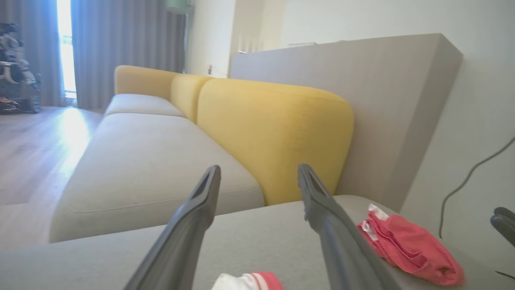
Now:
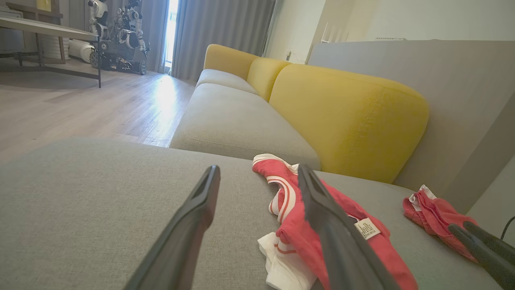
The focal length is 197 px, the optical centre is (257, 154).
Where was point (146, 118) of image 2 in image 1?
[39, 172]
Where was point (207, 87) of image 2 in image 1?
[114, 120]
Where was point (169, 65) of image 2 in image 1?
[72, 95]
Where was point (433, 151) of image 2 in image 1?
[365, 151]
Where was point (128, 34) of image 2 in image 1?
[7, 66]
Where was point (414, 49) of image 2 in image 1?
[326, 53]
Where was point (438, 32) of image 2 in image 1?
[342, 33]
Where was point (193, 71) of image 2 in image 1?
[105, 97]
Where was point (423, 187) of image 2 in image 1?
[372, 207]
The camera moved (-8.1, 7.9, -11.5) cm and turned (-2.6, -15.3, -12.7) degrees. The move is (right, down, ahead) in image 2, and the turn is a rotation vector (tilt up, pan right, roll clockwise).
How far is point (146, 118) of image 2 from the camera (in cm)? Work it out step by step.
In image 1: (39, 172)
Lens distortion: too large to triangulate
Estimated depth ~ 149.1 cm
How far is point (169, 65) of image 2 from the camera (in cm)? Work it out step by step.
In image 1: (72, 95)
Lens distortion: too large to triangulate
Estimated depth ~ 330.0 cm
